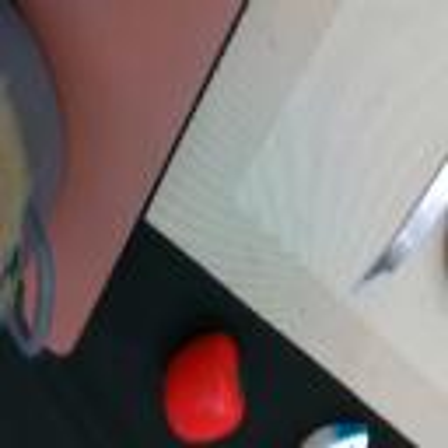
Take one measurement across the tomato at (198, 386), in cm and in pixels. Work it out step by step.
Physical span ≈ 5.7 cm
Endpoints: (166, 386), (243, 386)
Apparent span = 243 - 166 = 77 px
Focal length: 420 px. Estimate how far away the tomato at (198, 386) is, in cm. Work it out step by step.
Depth = focal length * physical span / apparent span = 420 * 5.7 / 77 = 31.1 cm
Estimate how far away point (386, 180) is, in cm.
29.5
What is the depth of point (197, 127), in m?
0.276
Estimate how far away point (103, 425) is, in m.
0.364
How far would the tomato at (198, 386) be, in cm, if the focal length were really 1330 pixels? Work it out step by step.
Depth = focal length * physical span / apparent span = 1330 * 5.7 / 77 = 98.5 cm
